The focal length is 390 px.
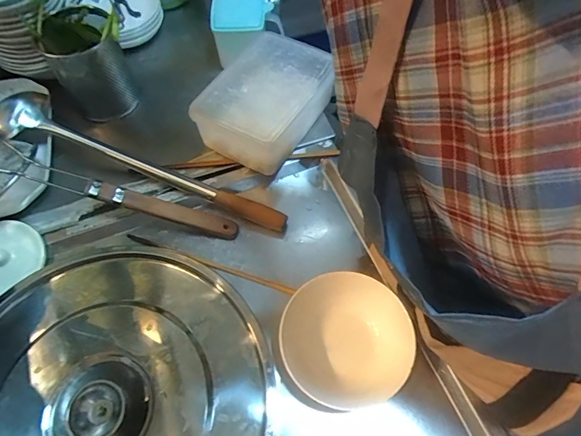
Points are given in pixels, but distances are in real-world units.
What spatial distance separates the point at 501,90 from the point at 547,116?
0.073 feet

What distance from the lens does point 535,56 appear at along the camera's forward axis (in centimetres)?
15.9

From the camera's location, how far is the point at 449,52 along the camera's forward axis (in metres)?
0.201

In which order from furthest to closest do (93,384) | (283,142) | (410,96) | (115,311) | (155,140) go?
1. (155,140)
2. (283,142)
3. (115,311)
4. (93,384)
5. (410,96)

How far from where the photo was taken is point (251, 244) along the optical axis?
567mm

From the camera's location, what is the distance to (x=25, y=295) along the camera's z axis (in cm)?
50.8

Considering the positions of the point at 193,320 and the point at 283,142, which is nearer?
the point at 193,320

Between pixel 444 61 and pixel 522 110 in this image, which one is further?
pixel 444 61

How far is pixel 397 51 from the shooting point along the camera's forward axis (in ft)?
0.719

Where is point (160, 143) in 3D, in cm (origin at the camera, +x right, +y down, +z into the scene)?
(-25.2, -14.5, 75.7)

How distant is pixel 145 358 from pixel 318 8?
3.220ft

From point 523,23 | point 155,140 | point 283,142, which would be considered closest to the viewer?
point 523,23

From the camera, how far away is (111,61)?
0.592 m

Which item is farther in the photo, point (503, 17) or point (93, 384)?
point (93, 384)

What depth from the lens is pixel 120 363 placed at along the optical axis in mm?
479

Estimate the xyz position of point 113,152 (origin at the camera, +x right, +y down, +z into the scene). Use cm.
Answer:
(-25.1, -9.3, 55.3)

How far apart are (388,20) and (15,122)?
0.572 meters

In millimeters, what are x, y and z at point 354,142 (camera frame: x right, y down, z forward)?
(46, -54, 279)

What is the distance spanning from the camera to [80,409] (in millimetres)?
435

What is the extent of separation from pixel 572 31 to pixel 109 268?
1.749 feet

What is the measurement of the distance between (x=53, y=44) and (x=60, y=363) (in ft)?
1.529

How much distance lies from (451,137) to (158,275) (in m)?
0.428

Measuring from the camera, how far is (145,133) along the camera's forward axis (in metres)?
0.719
